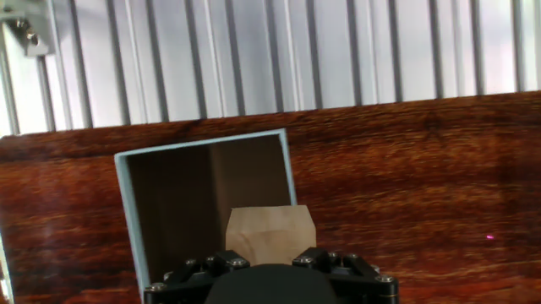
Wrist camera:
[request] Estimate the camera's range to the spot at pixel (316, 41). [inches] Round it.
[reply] Approx. 15 in
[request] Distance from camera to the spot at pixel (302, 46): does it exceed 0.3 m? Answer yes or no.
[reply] Yes
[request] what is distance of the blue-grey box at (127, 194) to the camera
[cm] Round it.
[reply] Approx. 34 cm
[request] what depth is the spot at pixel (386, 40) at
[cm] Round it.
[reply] Approx. 38 cm
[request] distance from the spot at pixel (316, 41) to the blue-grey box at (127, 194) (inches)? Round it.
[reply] Approx. 9 in
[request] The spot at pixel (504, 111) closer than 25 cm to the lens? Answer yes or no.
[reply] No
